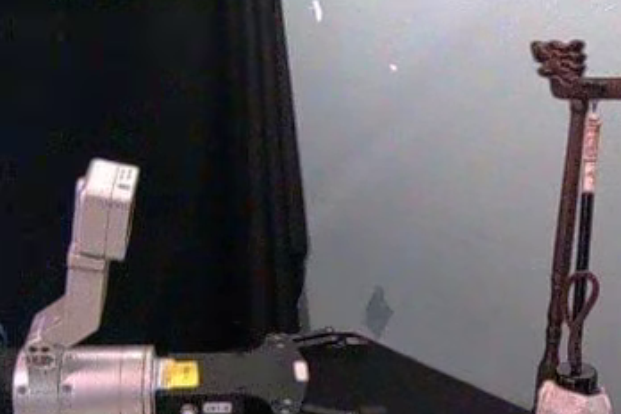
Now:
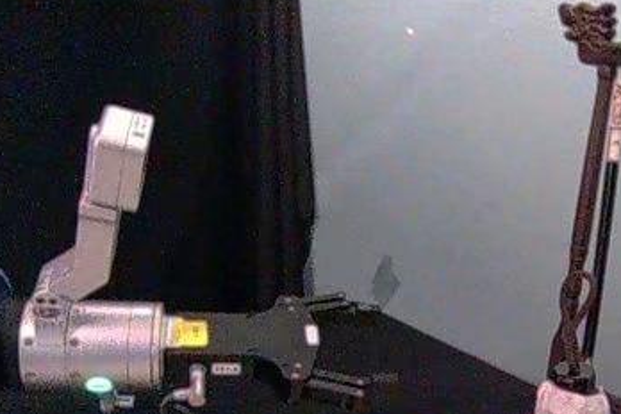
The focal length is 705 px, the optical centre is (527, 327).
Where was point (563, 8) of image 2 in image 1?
[534, 45]
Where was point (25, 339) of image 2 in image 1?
[19, 387]
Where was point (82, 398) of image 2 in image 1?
out of view
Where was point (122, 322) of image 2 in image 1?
[113, 366]
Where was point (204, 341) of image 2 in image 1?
[195, 381]
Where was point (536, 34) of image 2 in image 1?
[512, 70]
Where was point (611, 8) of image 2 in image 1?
[580, 44]
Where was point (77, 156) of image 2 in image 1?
[66, 207]
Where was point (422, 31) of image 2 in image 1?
[404, 68]
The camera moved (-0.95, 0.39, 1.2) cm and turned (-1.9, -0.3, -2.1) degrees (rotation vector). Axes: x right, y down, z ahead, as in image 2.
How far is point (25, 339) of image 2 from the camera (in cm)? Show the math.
In image 1: (19, 387)
Lens distortion: too large to triangulate
Depth by eye ≈ 40.5 cm
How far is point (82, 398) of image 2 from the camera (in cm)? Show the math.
In image 1: out of view, so can't triangulate
Depth by eye ≈ 67.1 cm
